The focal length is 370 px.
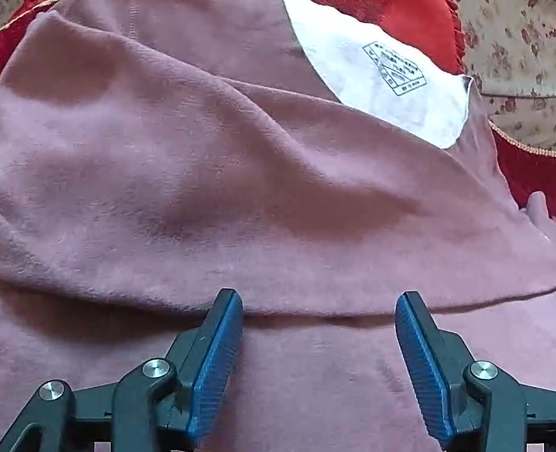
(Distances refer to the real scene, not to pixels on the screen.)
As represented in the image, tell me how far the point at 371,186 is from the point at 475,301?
98mm

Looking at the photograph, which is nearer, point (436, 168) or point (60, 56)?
point (60, 56)

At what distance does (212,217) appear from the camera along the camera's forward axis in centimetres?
14.8

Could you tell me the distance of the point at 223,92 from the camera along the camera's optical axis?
0.152 m

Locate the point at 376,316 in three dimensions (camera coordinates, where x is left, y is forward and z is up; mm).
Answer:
(-45, 163, -42)

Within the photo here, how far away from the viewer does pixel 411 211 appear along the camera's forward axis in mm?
207

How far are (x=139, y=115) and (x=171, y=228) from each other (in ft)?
0.172

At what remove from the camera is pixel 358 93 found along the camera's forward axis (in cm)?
20.0

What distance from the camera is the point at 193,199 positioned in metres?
0.146

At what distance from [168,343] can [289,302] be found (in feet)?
0.171

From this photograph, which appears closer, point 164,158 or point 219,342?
point 219,342

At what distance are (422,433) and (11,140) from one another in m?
0.207

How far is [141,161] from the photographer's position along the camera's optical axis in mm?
141

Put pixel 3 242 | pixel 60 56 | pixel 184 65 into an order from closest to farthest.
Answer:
pixel 3 242 < pixel 60 56 < pixel 184 65

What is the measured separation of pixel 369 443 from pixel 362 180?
0.126 meters

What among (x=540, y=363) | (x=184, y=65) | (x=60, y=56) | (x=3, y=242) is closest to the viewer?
(x=3, y=242)

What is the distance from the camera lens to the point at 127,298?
4.54 inches

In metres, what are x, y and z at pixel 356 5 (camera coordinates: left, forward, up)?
(-0.052, 0.220, 0.155)

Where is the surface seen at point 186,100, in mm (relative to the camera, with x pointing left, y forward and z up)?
(42, 154, 55)

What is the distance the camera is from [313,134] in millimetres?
184

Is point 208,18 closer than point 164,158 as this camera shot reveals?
No

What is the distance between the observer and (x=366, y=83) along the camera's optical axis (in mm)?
203
